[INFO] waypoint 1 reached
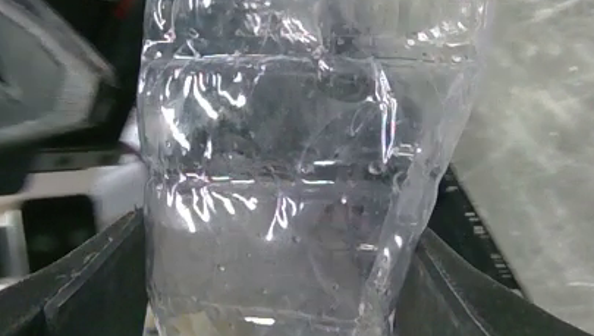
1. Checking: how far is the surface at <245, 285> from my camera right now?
13.1 centimeters
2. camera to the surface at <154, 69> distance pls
13.3 centimeters
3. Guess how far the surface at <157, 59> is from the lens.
13.3 centimeters
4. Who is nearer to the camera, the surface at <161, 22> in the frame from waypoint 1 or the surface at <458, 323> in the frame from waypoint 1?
The surface at <458, 323> in the frame from waypoint 1
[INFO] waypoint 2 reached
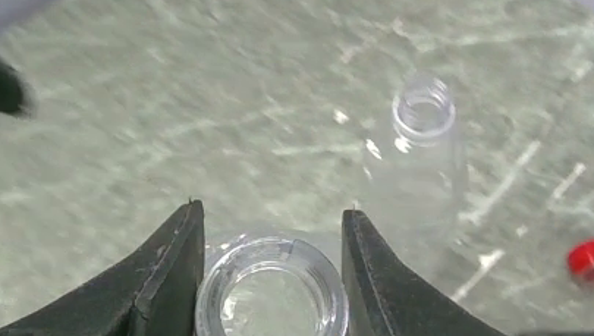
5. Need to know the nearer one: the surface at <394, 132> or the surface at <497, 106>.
The surface at <394, 132>
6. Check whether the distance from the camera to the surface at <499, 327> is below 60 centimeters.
Yep
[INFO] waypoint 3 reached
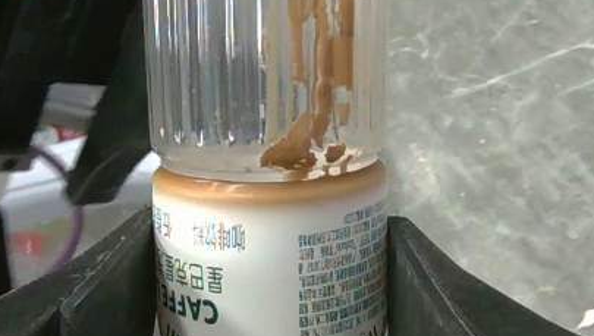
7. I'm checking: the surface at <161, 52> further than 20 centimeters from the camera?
Nope
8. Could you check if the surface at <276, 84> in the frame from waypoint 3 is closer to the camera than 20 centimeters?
Yep
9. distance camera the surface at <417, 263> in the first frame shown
11.3 centimeters
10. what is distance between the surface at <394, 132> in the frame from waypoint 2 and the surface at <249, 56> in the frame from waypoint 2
30.3 centimeters
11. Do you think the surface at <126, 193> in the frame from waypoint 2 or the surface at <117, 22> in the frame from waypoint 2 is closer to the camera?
The surface at <126, 193> in the frame from waypoint 2
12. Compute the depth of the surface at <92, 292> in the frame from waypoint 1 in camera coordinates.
9.9 centimeters
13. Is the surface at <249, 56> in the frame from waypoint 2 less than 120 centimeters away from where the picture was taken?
Yep
